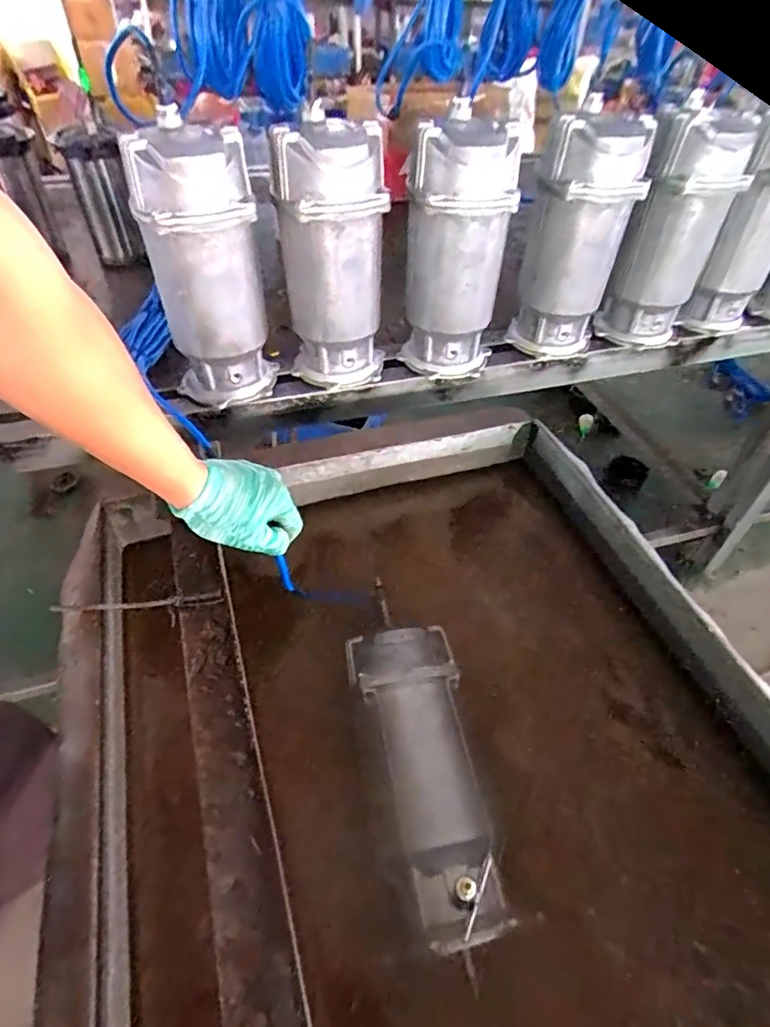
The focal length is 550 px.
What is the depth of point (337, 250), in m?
0.64
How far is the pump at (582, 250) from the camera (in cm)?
74.6
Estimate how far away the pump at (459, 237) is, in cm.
70.9
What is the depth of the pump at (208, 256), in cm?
66.2
